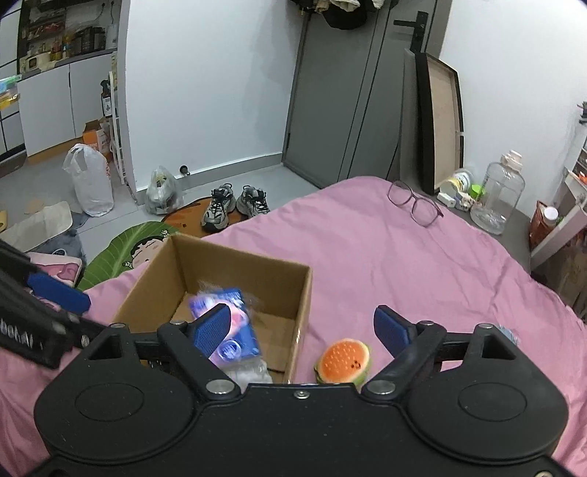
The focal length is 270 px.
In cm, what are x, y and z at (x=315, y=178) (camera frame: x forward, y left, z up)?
(158.1, -7.9, 37.2)

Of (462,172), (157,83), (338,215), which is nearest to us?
(338,215)

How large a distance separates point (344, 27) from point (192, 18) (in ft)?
2.27

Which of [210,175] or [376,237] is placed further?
[210,175]

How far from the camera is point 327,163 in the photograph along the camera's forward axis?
1472 mm

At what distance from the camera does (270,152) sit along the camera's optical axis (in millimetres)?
1635

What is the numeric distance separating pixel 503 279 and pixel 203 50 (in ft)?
4.46

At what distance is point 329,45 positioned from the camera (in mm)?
1142

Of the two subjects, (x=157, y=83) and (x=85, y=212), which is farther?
(x=85, y=212)

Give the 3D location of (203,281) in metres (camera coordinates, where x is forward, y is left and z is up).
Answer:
(0.301, 0.113, -0.046)

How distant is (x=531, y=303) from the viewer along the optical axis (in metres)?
0.37

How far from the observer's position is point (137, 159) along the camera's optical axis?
1067 mm

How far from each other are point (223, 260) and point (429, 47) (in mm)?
1133

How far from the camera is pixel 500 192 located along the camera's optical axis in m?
0.58

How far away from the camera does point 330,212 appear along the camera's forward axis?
496mm

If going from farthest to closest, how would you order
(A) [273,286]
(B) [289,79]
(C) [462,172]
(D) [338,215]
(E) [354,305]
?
(B) [289,79], (C) [462,172], (D) [338,215], (E) [354,305], (A) [273,286]

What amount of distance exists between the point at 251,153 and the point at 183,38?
79.3cm

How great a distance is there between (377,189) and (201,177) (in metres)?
1.06

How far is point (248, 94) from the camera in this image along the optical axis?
127.6 centimetres

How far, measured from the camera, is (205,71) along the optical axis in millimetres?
1036

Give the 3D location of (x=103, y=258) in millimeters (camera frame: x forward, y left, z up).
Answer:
(884, 791, -65)

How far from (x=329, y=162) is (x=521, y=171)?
0.99 m

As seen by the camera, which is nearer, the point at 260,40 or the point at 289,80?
the point at 260,40
